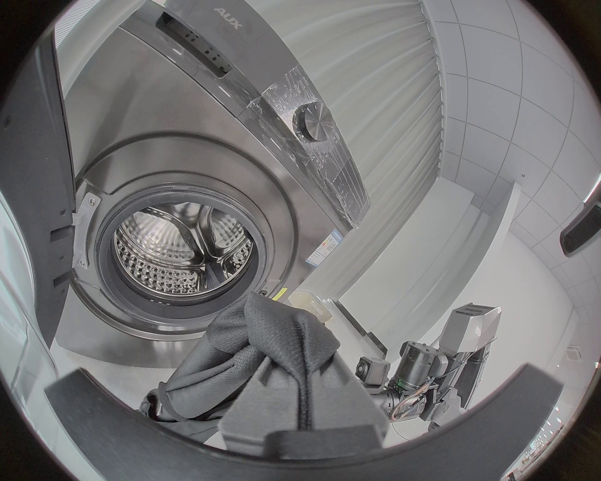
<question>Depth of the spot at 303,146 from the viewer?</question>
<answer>8.5 in</answer>
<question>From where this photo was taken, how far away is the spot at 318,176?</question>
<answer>10.4 in</answer>
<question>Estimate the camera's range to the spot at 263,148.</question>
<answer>7.7 in</answer>
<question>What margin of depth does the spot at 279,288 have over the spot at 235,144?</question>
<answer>9.0 in</answer>
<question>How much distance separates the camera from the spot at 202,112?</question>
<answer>5.3 in</answer>
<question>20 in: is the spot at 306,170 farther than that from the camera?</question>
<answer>no</answer>
